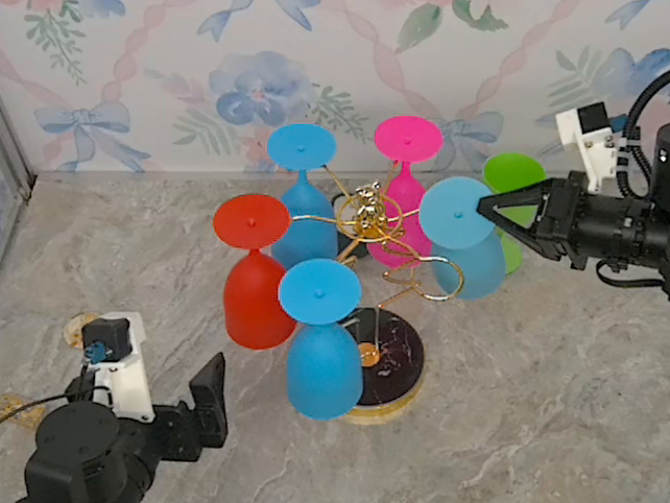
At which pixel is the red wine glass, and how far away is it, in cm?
(252, 222), 77.3 cm
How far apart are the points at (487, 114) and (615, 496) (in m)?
0.57
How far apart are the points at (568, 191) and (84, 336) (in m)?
0.42
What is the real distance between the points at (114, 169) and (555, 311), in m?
0.72
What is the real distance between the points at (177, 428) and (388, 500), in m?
0.34
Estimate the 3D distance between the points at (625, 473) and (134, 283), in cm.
69.7
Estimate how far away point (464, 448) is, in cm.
94.9
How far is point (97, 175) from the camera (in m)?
1.26
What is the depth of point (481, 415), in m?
0.98
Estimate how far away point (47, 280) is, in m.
1.11
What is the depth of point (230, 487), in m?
0.92
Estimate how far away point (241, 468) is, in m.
0.94
